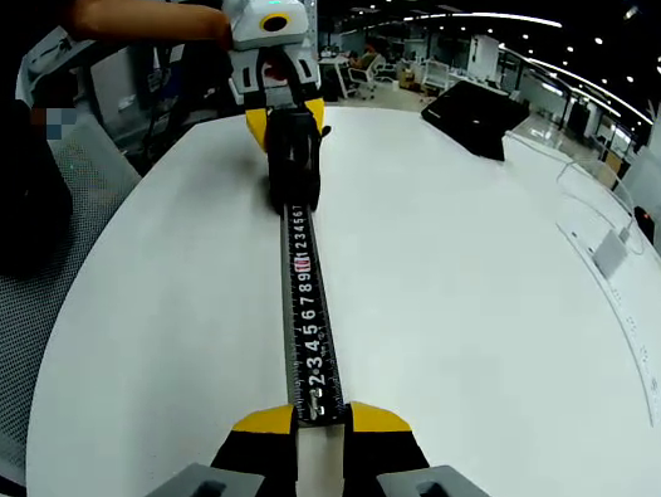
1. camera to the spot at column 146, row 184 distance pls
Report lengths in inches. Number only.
12.2
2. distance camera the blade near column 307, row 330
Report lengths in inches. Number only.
5.6
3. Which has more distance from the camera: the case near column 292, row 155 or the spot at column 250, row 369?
case near column 292, row 155
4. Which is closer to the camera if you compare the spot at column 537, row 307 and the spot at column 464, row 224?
spot at column 537, row 307
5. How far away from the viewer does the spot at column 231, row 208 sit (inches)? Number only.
9.8
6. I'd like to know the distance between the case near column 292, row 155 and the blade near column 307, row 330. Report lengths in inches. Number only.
5.8
